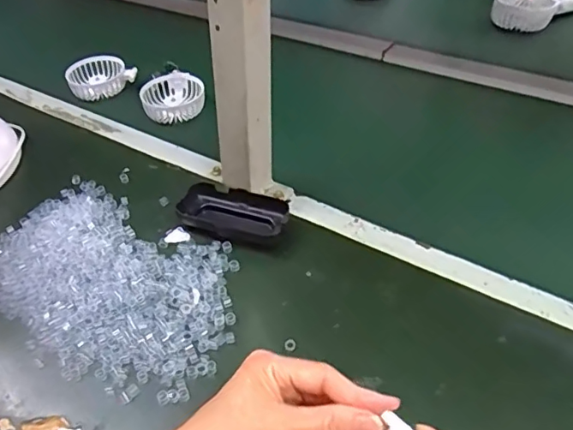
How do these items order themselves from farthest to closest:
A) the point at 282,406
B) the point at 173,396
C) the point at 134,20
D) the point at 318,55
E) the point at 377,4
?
the point at 134,20 > the point at 377,4 > the point at 318,55 > the point at 173,396 > the point at 282,406

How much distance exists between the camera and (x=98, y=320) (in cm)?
45.1

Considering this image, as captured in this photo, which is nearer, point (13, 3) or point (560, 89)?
point (560, 89)

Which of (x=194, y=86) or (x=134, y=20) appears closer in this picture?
(x=194, y=86)

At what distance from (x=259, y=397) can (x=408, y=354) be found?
0.548ft

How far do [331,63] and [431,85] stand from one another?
0.150m

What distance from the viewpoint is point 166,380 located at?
1.373 feet

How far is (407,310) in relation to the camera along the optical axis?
0.471 meters

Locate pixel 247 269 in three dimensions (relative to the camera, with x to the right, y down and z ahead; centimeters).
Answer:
(-3.8, 5.1, 50.3)

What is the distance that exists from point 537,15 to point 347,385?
0.777 meters

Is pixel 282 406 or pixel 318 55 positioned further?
pixel 318 55

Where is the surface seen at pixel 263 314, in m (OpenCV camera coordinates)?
(-0.021, 0.087, 0.466)

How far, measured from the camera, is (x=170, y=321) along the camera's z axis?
0.453m

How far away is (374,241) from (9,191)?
41.3 centimetres

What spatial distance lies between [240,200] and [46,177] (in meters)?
0.241

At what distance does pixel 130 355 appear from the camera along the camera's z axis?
0.431 metres

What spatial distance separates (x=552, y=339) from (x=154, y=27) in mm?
1047

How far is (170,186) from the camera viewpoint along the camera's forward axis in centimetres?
57.8

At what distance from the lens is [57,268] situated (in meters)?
0.486

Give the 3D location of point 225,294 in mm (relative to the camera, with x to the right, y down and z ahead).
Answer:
(-56, 71, 476)

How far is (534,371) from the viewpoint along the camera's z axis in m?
0.435

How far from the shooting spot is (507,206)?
80.9 cm

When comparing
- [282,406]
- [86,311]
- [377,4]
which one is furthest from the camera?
[377,4]
